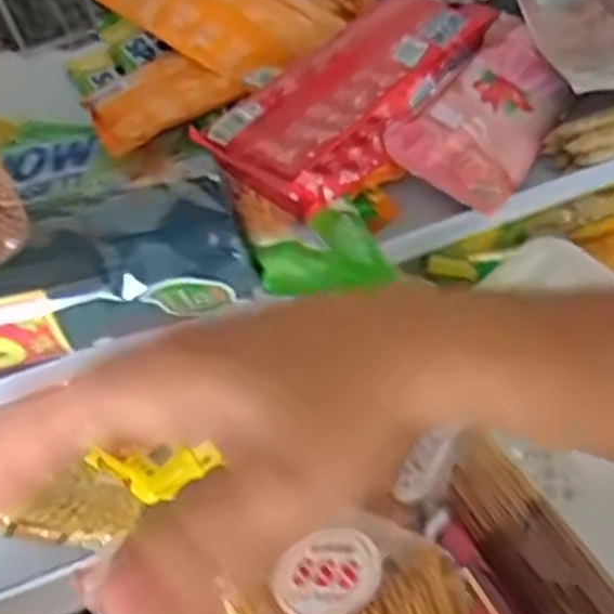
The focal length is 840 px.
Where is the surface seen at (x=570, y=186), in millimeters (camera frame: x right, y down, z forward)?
(199, -91, 629)

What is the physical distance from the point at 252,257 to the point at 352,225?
0.251ft

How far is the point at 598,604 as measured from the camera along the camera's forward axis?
525mm

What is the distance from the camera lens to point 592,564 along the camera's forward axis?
21.23 inches

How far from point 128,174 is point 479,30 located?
27.4 cm

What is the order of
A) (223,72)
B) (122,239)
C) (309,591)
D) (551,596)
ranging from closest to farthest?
1. (309,591)
2. (122,239)
3. (551,596)
4. (223,72)

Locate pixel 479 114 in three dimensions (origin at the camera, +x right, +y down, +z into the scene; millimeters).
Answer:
(120, -135, 582)

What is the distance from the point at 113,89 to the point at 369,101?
19.0 centimetres

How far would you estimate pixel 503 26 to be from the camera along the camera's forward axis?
618 mm

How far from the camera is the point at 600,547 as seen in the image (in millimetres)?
596

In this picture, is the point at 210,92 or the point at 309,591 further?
the point at 210,92

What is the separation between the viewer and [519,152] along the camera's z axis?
23.03 inches

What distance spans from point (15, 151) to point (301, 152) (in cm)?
22.8

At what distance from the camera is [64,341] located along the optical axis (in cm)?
50.2

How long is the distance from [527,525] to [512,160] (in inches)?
9.75

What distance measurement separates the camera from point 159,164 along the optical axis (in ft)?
1.87

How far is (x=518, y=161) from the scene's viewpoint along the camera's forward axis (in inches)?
22.98

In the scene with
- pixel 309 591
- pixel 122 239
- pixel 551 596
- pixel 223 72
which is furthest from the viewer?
pixel 223 72

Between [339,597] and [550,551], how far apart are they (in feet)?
0.96

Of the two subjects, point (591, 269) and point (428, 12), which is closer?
point (591, 269)

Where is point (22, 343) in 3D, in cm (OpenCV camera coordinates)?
(-16.9, 2.2, 50.0)

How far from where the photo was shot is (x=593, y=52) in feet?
1.96

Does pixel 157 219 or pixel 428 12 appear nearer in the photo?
pixel 157 219
